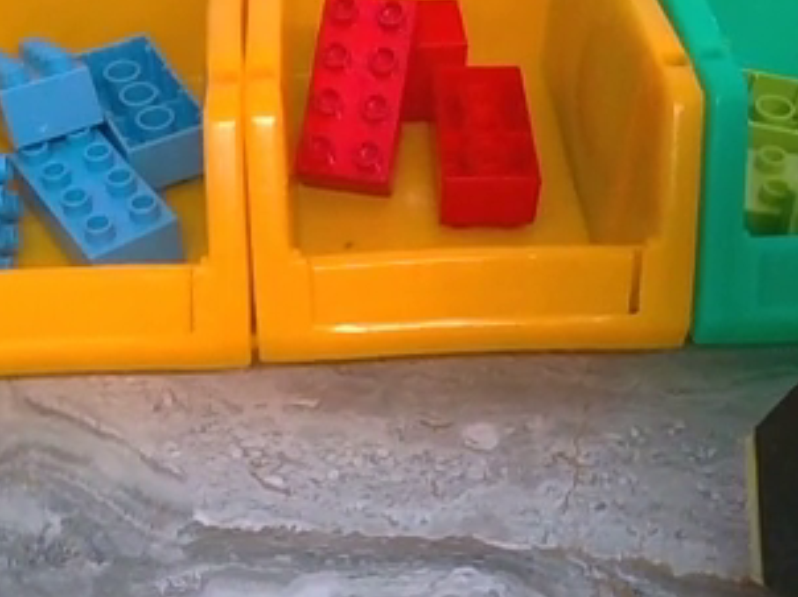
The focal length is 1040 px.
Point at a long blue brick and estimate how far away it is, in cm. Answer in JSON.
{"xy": [151, 117], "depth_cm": 36.1}
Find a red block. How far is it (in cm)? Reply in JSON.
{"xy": [358, 83], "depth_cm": 34.6}
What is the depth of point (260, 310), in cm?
28.2
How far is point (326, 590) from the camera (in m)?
0.28
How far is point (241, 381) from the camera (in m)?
0.32
